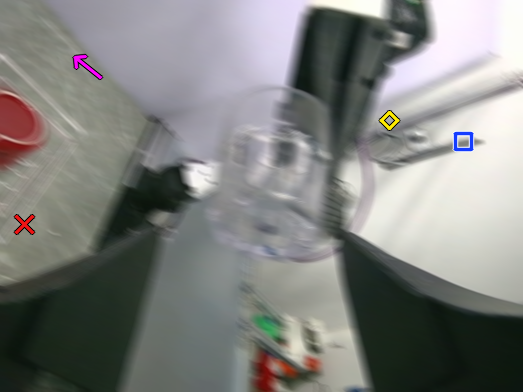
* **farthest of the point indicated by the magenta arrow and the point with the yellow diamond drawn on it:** The point with the yellow diamond drawn on it
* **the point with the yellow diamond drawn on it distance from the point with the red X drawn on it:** 86.0 centimetres
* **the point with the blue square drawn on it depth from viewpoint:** 70.6 centimetres
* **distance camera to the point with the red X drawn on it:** 47.7 centimetres
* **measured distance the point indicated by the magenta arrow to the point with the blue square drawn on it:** 86.8 centimetres
